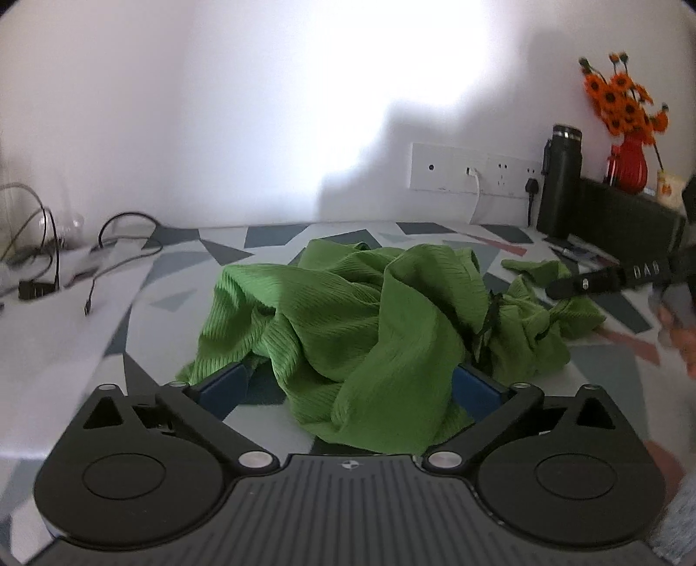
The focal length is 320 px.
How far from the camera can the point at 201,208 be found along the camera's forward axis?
21.07 inches

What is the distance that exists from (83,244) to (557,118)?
1.08m

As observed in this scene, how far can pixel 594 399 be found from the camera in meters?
0.07

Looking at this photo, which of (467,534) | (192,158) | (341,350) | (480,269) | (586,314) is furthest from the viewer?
(192,158)

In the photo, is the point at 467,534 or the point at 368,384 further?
the point at 368,384

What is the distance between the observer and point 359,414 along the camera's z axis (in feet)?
0.49

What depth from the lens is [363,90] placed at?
0.50 meters

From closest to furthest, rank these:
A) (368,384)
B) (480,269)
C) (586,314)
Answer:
(368,384) < (586,314) < (480,269)

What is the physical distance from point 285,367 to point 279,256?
26.3cm

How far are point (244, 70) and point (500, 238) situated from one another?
0.55m

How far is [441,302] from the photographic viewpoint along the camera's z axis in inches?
7.70

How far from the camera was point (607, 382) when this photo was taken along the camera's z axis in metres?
0.21

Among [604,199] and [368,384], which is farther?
[604,199]

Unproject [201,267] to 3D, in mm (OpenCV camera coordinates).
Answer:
(-192, -25, 393)

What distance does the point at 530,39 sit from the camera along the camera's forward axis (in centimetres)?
46.7

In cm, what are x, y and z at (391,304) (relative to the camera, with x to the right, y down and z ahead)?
(2.7, 1.1, 20.4)

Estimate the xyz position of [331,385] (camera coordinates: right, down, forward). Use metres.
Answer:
(-0.011, 0.061, 0.195)

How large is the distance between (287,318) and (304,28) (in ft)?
1.70

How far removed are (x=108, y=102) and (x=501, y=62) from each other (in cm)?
77.8

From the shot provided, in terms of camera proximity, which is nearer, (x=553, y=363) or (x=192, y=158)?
(x=553, y=363)

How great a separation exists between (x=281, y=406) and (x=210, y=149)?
0.48 meters

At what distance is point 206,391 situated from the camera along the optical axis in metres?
0.10

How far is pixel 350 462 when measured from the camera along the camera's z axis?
60 millimetres
